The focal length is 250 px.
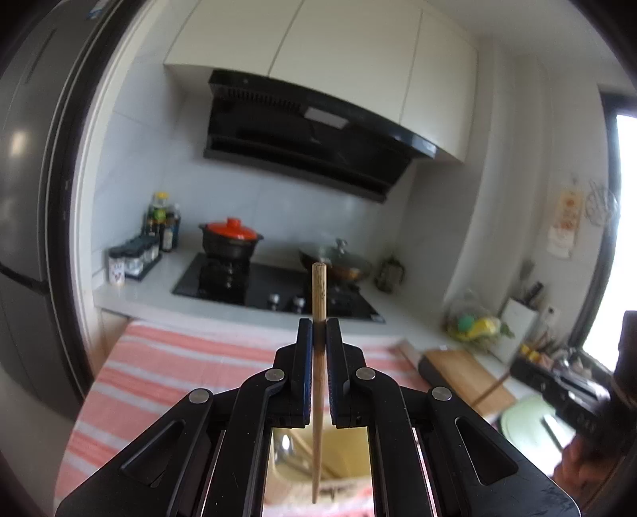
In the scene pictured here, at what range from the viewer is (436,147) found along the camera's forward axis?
0.84 metres

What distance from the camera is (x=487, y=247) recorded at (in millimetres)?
905

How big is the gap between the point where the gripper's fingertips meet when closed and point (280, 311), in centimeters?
65.9

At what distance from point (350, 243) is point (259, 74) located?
917mm

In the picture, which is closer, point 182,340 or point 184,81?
point 182,340

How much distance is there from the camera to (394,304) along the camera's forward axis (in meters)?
1.10

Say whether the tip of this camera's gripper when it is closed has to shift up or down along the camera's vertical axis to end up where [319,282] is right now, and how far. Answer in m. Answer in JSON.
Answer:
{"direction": "up", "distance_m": 0.024}

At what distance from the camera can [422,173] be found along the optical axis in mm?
1182

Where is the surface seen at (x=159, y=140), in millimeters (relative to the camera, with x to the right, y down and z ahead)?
(-635, -497, 750)

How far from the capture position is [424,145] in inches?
32.48

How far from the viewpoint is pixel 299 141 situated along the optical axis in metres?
0.91

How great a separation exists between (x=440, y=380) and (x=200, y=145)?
130.6cm

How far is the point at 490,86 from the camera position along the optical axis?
69.3 centimetres

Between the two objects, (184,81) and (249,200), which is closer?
(184,81)

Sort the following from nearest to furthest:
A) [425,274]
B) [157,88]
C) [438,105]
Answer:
[157,88], [438,105], [425,274]

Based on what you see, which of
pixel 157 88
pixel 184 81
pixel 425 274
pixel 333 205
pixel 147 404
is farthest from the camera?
pixel 333 205

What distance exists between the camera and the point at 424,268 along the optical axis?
107.9 cm

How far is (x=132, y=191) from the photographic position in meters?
0.66

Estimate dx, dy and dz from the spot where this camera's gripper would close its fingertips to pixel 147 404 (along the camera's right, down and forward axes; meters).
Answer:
(-0.323, 0.235, 0.196)

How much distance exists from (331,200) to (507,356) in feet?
3.58

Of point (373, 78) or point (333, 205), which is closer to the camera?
point (373, 78)

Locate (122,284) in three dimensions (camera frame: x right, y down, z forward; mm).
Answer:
(-593, 67, 579)

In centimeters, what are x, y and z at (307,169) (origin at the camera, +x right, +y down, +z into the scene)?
(-3.8, -41.3, 102.6)

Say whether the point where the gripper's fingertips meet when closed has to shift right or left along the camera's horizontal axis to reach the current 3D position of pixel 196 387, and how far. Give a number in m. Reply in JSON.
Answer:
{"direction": "left", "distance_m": 0.254}

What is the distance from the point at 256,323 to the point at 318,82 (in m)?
0.79

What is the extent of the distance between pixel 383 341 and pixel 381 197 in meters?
0.70

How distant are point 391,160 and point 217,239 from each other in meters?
0.80
